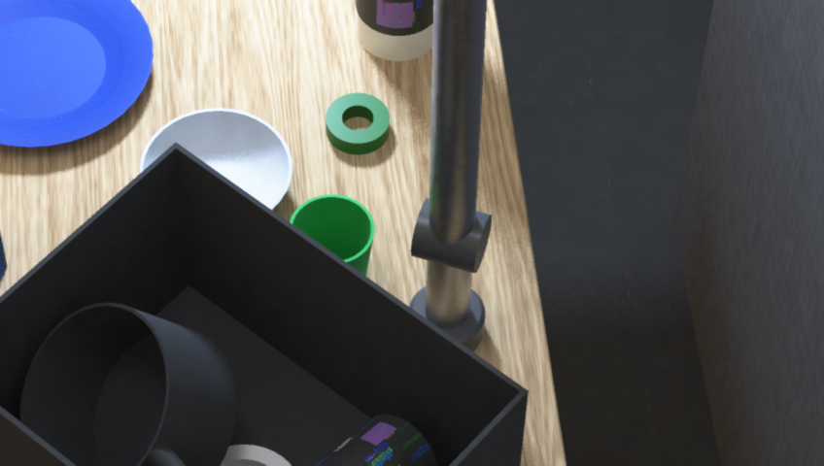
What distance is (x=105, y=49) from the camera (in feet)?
8.410

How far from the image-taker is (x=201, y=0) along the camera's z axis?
2.611 metres

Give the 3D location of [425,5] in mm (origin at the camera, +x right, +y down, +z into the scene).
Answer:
(13, -228, 2511)

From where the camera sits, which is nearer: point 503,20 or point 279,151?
point 279,151

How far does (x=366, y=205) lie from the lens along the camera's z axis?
2462 millimetres

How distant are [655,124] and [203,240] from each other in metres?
1.406

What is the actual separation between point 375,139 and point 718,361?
35.74 inches

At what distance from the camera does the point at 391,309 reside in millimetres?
2144

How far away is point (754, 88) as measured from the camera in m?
2.910

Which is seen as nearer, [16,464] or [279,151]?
[16,464]

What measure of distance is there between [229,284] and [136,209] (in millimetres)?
149

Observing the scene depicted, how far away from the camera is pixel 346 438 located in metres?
2.304

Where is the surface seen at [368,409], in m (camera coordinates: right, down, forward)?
(-0.040, 0.163, 2.307)

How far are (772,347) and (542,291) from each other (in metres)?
0.573

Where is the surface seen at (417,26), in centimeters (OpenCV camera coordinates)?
(0.5, -20.9, 253.1)

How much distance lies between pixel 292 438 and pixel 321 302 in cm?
15.1

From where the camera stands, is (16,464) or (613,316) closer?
(16,464)

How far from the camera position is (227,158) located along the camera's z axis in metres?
2.486

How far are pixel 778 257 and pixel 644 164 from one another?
2.386 feet

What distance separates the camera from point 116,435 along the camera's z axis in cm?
225.5

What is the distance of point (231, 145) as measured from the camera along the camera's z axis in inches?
97.85

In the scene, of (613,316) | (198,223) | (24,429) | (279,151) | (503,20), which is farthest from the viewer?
(503,20)

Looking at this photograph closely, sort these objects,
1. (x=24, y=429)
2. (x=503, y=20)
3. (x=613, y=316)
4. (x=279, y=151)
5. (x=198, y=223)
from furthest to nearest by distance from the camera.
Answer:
1. (x=503, y=20)
2. (x=613, y=316)
3. (x=279, y=151)
4. (x=198, y=223)
5. (x=24, y=429)
